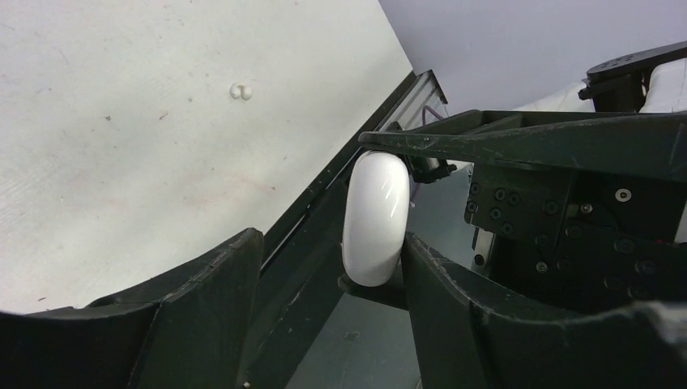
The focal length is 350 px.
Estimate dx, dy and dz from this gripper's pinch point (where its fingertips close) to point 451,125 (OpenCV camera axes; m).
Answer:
(0.057, -0.052, 0.016)

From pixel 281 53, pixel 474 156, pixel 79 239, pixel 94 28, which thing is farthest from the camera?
pixel 281 53

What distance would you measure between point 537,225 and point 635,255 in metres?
0.037

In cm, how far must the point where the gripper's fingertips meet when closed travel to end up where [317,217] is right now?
39.9

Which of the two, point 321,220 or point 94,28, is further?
point 321,220

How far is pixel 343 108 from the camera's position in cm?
61.7

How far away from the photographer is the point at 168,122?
1.348ft

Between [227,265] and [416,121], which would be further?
[416,121]

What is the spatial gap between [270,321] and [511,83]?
0.665m

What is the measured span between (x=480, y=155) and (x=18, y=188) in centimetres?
39.3

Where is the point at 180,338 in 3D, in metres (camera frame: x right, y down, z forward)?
(-0.036, 0.031, 0.078)

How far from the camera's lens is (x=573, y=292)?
0.490 ft

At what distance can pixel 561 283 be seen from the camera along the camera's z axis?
0.506ft

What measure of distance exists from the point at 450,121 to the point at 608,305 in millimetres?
101

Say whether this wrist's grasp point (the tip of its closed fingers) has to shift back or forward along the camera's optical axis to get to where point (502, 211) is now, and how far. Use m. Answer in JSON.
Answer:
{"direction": "forward", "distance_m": 0.025}

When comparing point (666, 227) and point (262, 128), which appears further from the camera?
point (262, 128)

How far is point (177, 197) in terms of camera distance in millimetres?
411

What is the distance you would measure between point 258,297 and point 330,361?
16.8 cm

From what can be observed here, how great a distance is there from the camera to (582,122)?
0.402 feet

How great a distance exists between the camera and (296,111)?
1.791 ft

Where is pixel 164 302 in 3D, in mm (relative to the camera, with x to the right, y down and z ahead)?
(-37, 22, 73)

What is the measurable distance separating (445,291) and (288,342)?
1.476ft

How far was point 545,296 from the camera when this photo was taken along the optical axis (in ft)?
0.527

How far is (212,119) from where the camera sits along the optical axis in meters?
0.450

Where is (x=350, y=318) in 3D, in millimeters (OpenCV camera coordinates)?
(14, 196, 576)

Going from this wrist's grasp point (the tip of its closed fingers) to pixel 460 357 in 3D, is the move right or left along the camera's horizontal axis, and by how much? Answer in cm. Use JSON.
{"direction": "right", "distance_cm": 3.1}

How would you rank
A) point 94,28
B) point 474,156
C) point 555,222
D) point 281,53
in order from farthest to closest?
point 281,53
point 94,28
point 555,222
point 474,156
